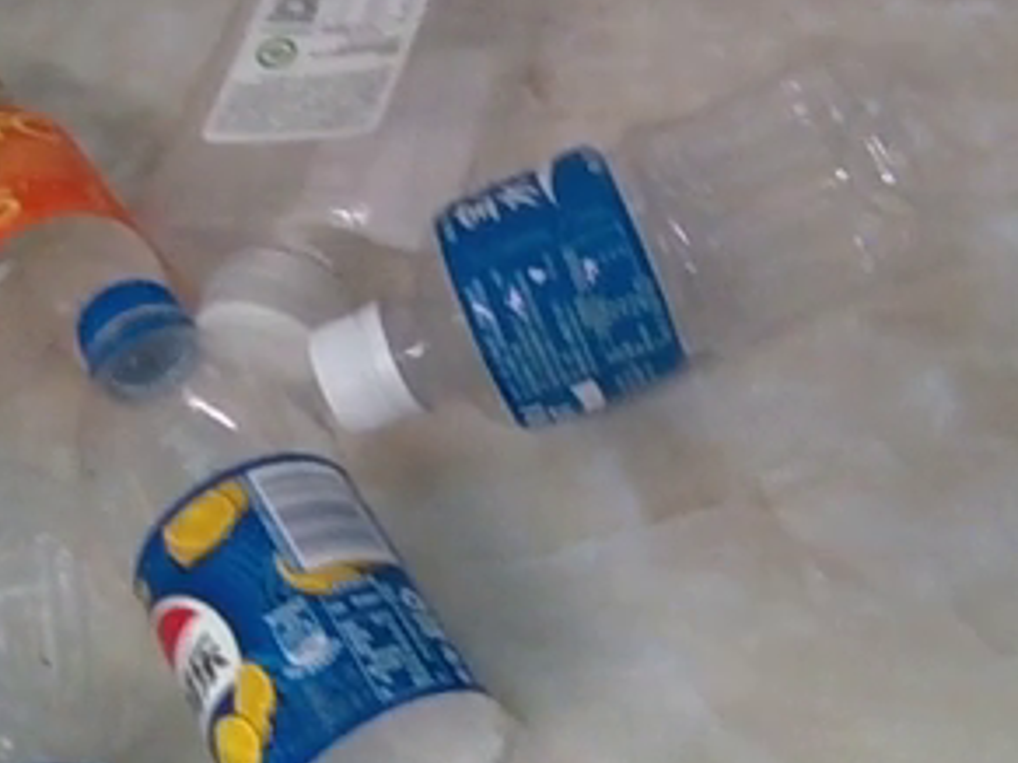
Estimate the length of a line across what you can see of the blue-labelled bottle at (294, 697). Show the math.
Actual size: about 5.4 cm
Endpoints: (203, 736), (445, 634)
Size in pixels = sqrt((445 - 203)^2 + (736 - 634)^2) = 263 px
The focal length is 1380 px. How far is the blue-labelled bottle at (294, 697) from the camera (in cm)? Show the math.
Distance = focal length * actual size / size in pixels = 1380 * 5.4 / 263 = 28.3 cm
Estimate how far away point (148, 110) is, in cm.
50.6
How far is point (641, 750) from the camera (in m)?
0.313
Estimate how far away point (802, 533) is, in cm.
33.7
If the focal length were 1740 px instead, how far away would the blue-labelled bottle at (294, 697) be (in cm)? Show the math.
Distance = focal length * actual size / size in pixels = 1740 * 5.4 / 263 = 35.7 cm
